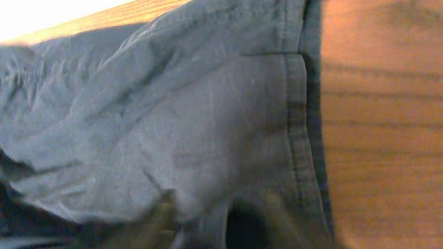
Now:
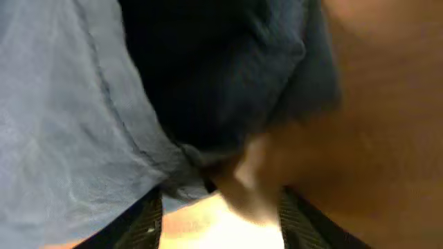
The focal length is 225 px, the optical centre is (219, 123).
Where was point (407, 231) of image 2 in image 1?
out of view
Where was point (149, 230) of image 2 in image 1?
on the gripper
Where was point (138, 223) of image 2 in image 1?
on the gripper
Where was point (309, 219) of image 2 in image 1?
on the gripper
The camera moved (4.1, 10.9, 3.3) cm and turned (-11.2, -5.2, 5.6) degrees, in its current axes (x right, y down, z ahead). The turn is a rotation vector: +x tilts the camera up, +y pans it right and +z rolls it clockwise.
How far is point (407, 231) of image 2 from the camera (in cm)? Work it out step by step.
In image 1: out of view, so can't triangulate
Depth by eye: about 7.8 cm
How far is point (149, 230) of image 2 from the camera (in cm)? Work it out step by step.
In image 1: it moves with the camera, so can't triangulate
Depth by eye: about 7.8 cm
